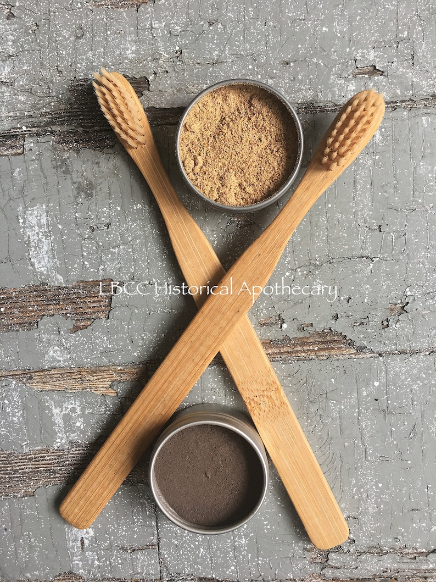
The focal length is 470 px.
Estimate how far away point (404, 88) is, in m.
0.171
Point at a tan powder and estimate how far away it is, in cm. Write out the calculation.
Pixel: (238, 145)
Edge pixels: (227, 204), (250, 84)
Apparent size = sqrt((250 - 227)^2 + (204 - 84)^2) = 122 px
True size ≈ 4.1 cm
Depth = focal length * true size / apparent size = 470 * 4.1 / 122 = 15.8 cm
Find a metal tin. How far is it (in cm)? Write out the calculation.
Pixel: (289, 178)
Edge pixels: (243, 78), (245, 212)
Apparent size = sqrt((245 - 243)^2 + (212 - 78)^2) = 134 px
True size ≈ 4.4 cm
Depth = focal length * true size / apparent size = 470 * 4.4 / 134 = 15.4 cm
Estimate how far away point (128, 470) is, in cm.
17.3
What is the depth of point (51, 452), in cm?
18.2
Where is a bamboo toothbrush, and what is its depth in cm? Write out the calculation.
Pixel: (240, 338)
Edge pixels: (105, 72), (335, 544)
Apparent size = sqrt((335 - 105)^2 + (544 - 72)^2) = 525 px
True size ≈ 18.9 cm
Depth = focal length * true size / apparent size = 470 * 18.9 / 525 = 16.9 cm
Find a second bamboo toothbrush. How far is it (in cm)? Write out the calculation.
Pixel: (218, 328)
Edge pixels: (85, 524), (372, 95)
Apparent size = sqrt((372 - 85)^2 + (524 - 95)^2) = 516 px
True size ≈ 18.4 cm
Depth = focal length * true size / apparent size = 470 * 18.4 / 516 = 16.8 cm
